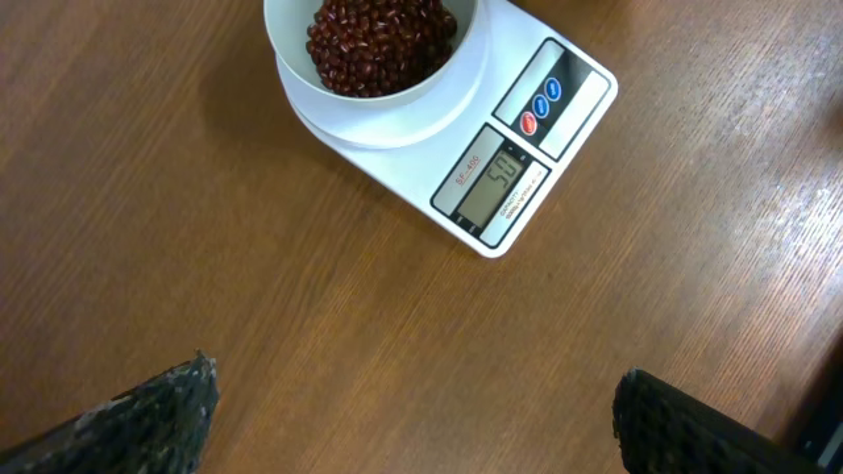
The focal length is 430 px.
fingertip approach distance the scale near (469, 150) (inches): 8.5
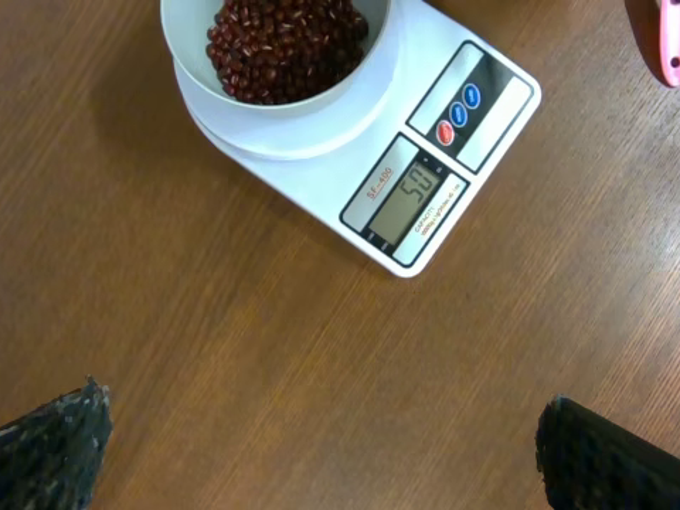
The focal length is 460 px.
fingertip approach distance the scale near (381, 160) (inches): 8.5
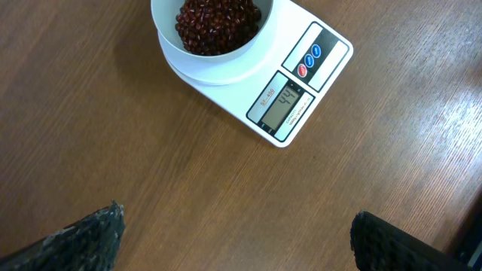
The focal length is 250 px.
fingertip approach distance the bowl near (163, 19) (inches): 8.2
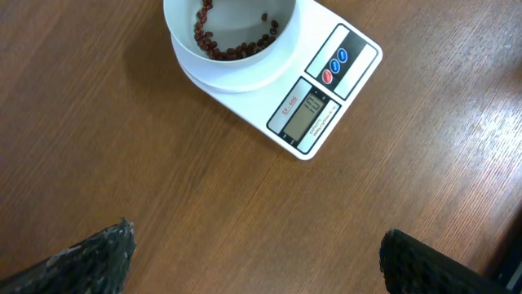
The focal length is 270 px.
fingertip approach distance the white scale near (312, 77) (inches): 8.8
